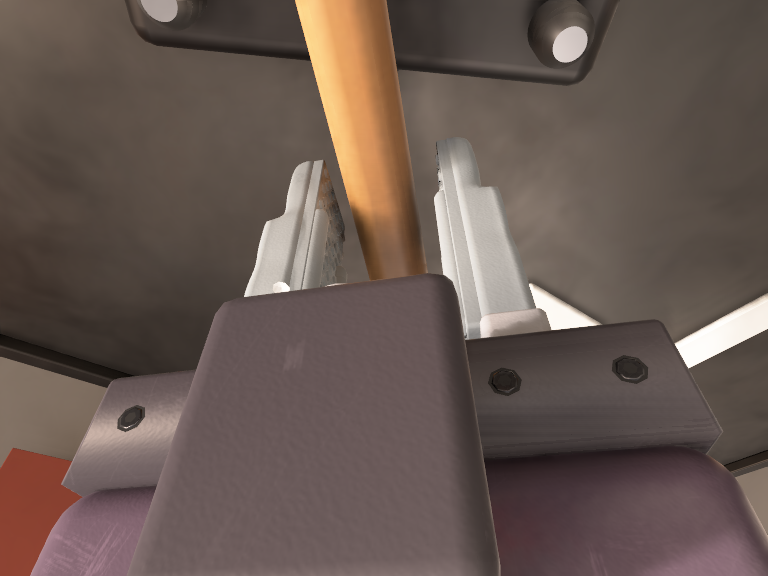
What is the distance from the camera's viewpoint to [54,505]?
108.5 centimetres

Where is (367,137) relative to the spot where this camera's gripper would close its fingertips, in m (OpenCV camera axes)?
(-0.005, -0.004, -0.037)

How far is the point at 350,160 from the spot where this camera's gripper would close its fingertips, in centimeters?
3.3

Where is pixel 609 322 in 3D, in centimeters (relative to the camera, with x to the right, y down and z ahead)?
(15.4, 2.4, 31.4)

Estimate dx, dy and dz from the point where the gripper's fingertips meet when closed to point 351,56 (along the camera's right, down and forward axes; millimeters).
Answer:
(-8, -19, -50)

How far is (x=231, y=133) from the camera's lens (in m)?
0.218

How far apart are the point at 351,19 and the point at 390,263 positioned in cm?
6.9

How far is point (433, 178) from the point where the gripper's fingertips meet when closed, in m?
0.086

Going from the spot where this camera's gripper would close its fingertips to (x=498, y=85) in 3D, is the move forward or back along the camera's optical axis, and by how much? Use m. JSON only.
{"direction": "forward", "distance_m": 0.047}

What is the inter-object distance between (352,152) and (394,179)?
0.045 feet

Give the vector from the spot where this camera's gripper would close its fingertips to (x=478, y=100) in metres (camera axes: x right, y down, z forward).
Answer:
(0.041, -0.050, 0.052)

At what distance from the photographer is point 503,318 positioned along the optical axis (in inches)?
3.43

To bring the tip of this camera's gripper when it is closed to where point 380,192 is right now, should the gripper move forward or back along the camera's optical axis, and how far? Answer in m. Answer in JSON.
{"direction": "back", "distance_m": 0.026}

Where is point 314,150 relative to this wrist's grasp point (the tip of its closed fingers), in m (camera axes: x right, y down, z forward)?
(-0.035, -0.033, 0.069)

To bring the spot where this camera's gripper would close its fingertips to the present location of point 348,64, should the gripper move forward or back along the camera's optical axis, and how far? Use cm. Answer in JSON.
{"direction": "back", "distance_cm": 4.9}

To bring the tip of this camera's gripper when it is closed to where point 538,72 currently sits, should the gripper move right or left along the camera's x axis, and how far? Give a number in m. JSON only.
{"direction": "right", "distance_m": 0.053}

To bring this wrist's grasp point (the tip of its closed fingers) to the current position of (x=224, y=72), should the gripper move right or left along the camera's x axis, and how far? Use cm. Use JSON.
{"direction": "left", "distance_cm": 7.0}

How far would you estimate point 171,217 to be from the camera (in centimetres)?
25.2

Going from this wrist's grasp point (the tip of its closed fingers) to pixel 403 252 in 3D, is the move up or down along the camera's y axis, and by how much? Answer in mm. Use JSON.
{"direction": "down", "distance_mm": 23}
